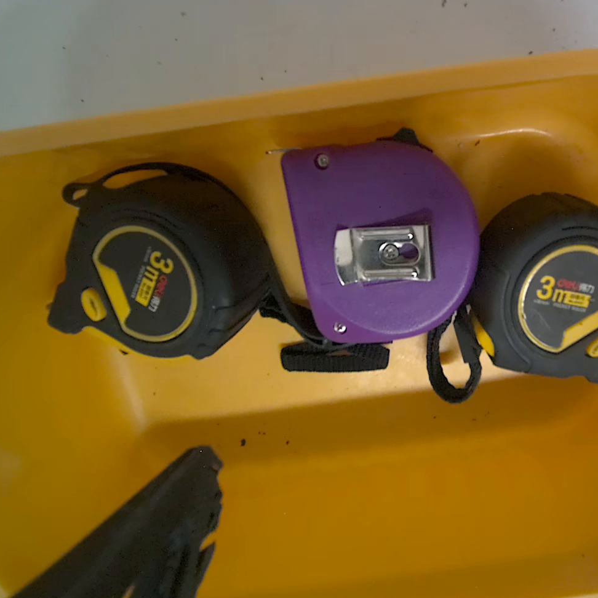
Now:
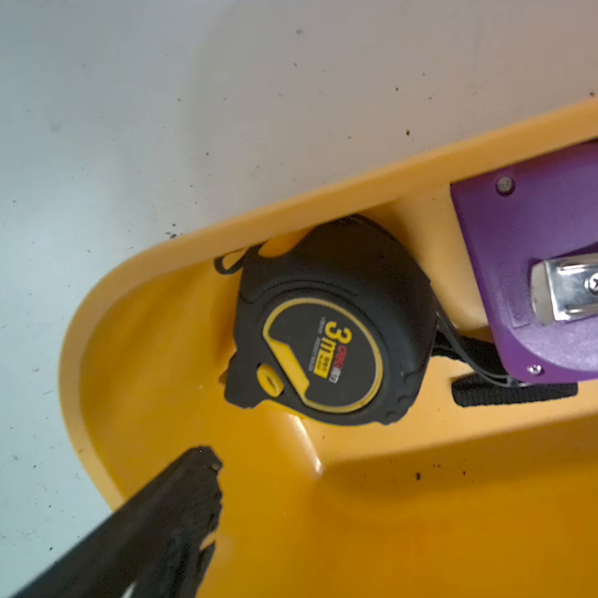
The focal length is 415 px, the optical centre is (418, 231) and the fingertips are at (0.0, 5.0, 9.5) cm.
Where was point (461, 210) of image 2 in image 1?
[287, 176]
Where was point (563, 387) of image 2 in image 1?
[375, 358]
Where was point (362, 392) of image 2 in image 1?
[177, 322]
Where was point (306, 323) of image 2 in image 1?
[134, 251]
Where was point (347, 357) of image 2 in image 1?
[167, 286]
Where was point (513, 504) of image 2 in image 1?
[325, 472]
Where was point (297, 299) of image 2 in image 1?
[128, 227]
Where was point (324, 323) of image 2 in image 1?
[150, 253]
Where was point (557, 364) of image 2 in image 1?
[356, 323]
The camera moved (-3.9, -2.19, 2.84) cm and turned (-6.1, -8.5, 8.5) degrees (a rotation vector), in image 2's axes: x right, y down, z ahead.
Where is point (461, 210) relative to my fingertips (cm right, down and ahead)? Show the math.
Same point in image 1: (287, 176)
Lens distortion: small
Corrected for the turn = (287, 176) rotated by (6.1, 8.5, -8.5) degrees = (341, 148)
Shift in x = 341 - 461 = -120 px
Pixels from centre = 341 - 418 = -77 px
Depth = (focal length * move right - pixels from centre * move ahead) / shift = (415 * (-3.9) - (-77) * 2.84) / (-120) = (-1618.5 - (-218.68)) / (-120) = -1399.82 / (-120) = 11.7 cm
Right of the camera = (x - centre x) * depth / focal length = (461 - 418) * 11.7 / 415 = 1.2 cm
Down from the camera = (y - centre y) * depth / focal length = (210 - 231) * 11.7 / 415 = -0.6 cm
From the fingertips = (right, down, depth) - fingertips = (1.2, -0.6, 11.7) - (0.0, 5.0, 9.5) = (1.2, -5.6, 2.2) cm
If I closed now, would that point be between the fingertips? no
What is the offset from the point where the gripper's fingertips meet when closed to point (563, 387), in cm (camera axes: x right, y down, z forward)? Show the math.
Same point in image 1: (375, 358)
Lens distortion: small
Corrected for the turn = (375, 358) rotated by (6.1, 8.5, -8.5) degrees = (452, 311)
Shift in x = 452 - 563 = -111 px
Pixels from centre = 452 - 418 = 34 px
Depth = (focal length * move right - pixels from centre * move ahead) / shift = (415 * (-3.9) - 34 * 2.84) / (-111) = (-1618.5 - 96.56) / (-111) = -1715.06 / (-111) = 15.5 cm
Right of the camera ~ 5.4 cm
Down from the camera ~ 5.5 cm
From the fingertips = (right, down, depth) - fingertips = (5.4, 5.5, 15.5) - (0.0, 5.0, 9.5) = (5.4, 0.5, 6.0) cm
If I closed now, would that point be between the fingertips? no
